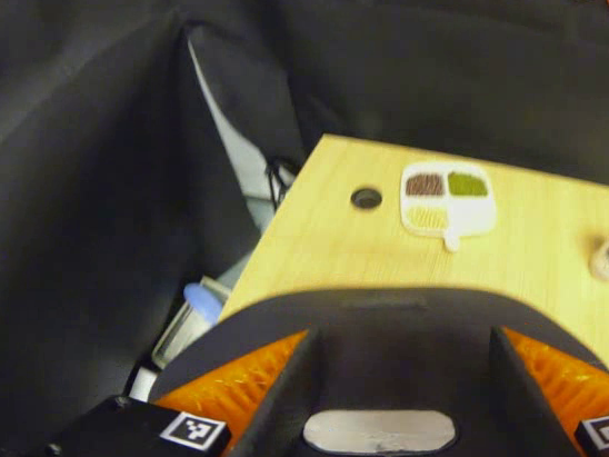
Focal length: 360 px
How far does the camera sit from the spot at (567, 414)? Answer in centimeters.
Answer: About 6.9 centimeters.
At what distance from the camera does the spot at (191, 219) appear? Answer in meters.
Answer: About 1.096 meters.
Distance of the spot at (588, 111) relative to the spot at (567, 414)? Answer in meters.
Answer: About 0.590 meters.
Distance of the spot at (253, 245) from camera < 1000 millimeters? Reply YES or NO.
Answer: NO.
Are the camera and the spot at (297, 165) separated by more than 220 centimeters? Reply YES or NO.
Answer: NO.
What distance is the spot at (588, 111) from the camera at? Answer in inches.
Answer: About 16.3 inches.
